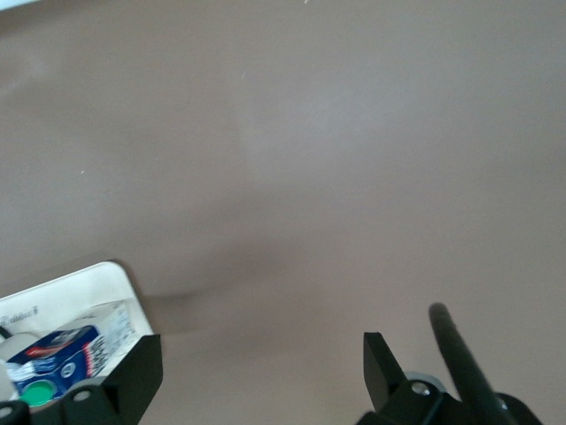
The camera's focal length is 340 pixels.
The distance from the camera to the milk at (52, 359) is forty-three centimetres.
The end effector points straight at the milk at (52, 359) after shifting twenty-eight centimetres to the left and sixteen centimetres down.
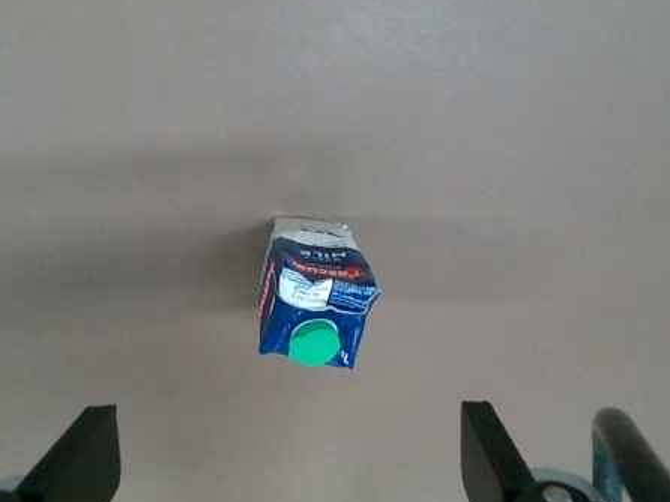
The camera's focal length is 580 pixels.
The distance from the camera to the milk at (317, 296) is thirty-eight centimetres.
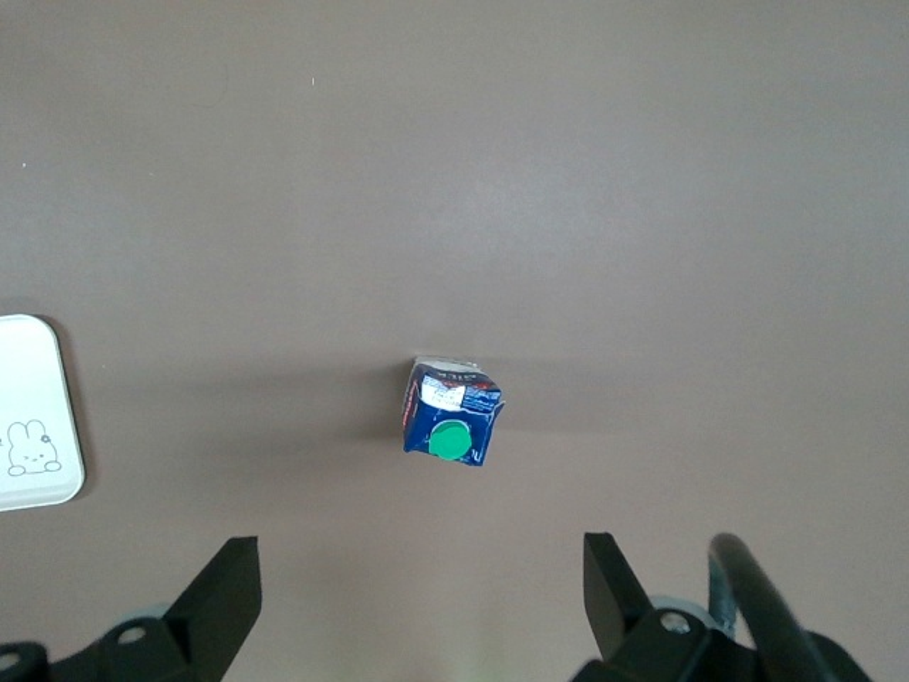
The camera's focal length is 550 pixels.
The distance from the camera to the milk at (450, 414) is forty-four centimetres.
